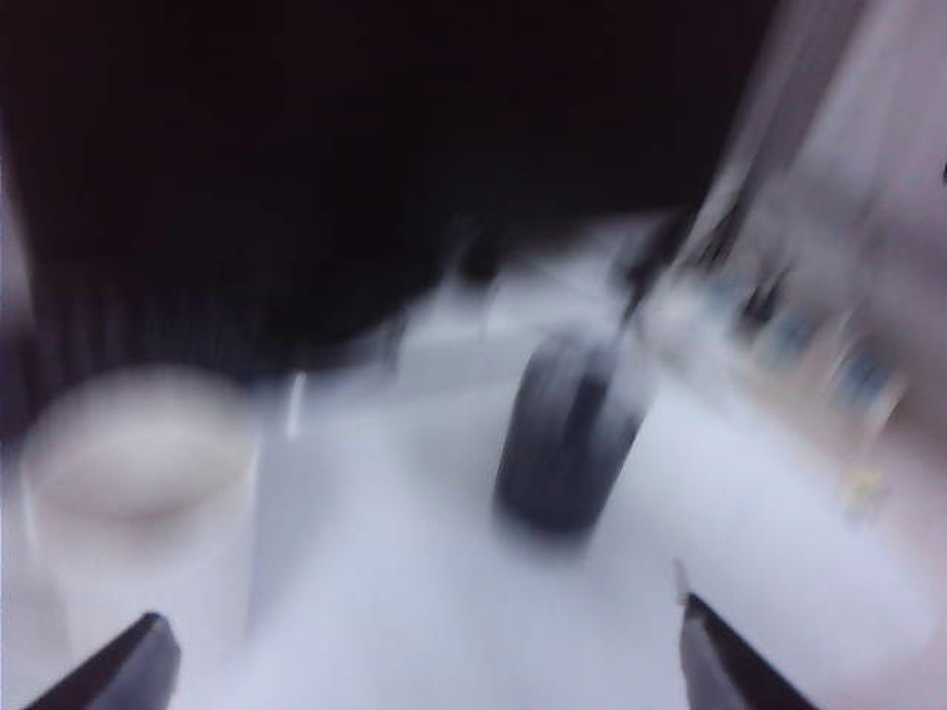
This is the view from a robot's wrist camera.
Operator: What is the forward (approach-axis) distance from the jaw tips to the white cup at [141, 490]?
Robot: 18.0 centimetres ahead.
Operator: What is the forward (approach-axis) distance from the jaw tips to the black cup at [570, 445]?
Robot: 22.8 centimetres ahead.
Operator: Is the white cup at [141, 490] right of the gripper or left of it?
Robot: left
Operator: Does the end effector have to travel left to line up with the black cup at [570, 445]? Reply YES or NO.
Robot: NO
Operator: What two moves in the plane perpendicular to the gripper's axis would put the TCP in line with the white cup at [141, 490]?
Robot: The alignment correction needed for the white cup at [141, 490] in the gripper frame is 15.4 centimetres to the left and 12.8 centimetres down.
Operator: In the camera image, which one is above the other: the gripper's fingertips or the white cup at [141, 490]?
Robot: In the camera image, the white cup at [141, 490] is above the gripper's fingertips.
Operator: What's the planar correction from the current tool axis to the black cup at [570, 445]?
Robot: You'd move 5.2 centimetres to the right and 13.8 centimetres down.
